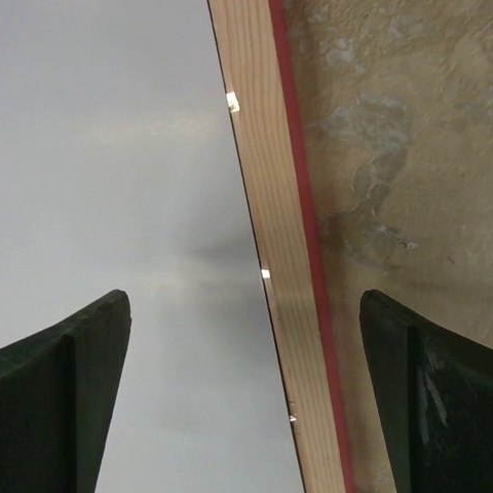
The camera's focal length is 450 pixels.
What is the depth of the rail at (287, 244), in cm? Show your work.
True size ~ 2.0 cm
Edges: (258, 251), (316, 239)
Apparent size = sqrt((316 - 258)**2 + (251 - 239)**2) = 59 px
Depth = focal length * true size / apparent size = 450 * 2.0 / 59 = 15.3 cm
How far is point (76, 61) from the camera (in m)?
0.161
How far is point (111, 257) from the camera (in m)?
0.190
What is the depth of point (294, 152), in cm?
13.7
